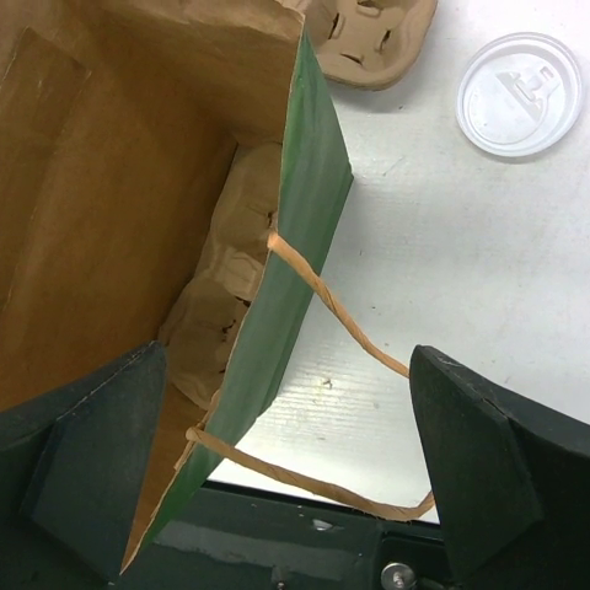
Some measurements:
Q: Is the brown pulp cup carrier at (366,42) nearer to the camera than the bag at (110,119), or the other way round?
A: The bag is closest.
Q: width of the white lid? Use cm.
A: Approximately 9.0 centimeters.
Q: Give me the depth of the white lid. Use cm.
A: That's 37.9 centimeters.
